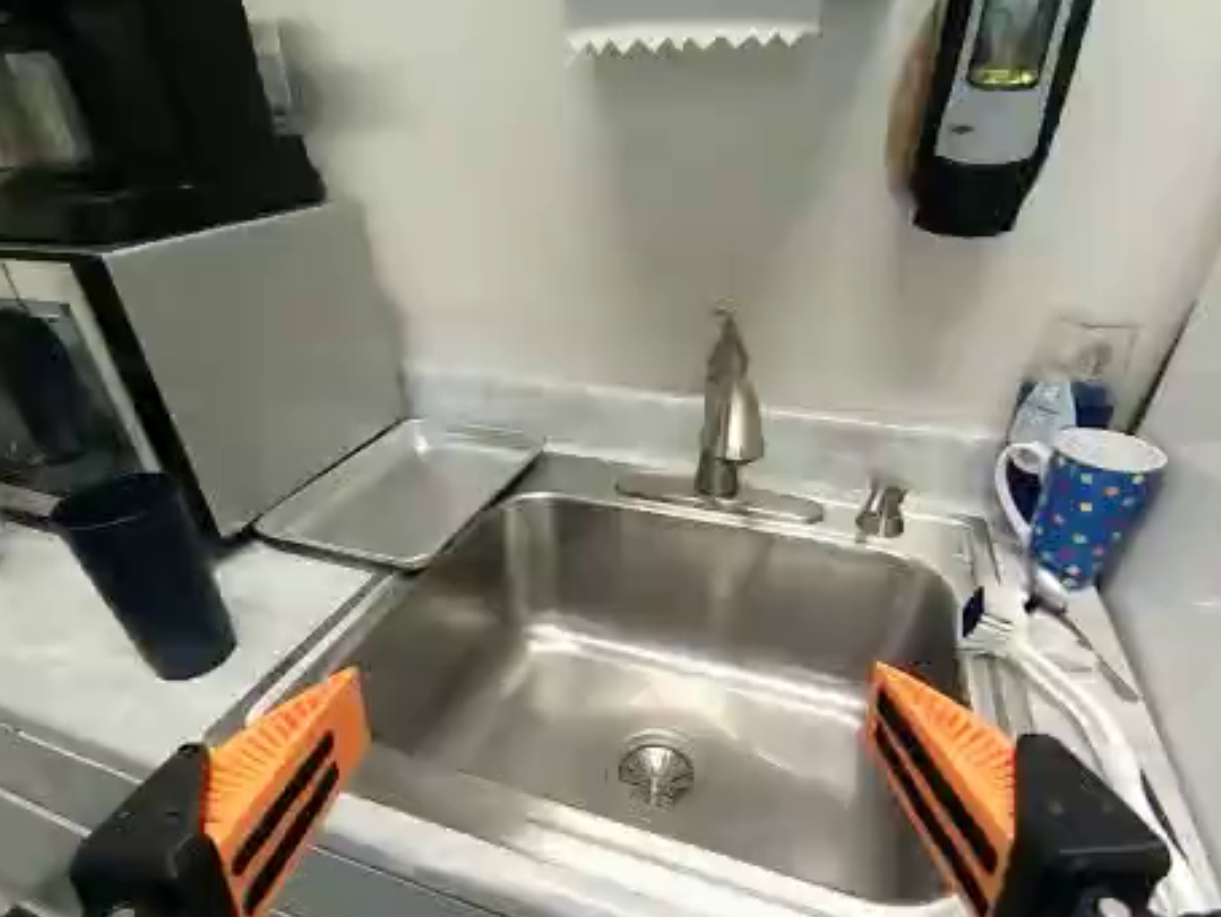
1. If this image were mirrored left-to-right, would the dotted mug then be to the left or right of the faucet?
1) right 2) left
2)
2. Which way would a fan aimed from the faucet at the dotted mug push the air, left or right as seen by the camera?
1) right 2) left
1)
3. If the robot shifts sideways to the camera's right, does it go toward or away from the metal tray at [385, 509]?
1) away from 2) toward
1)
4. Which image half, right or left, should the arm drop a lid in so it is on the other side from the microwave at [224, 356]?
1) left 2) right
2)
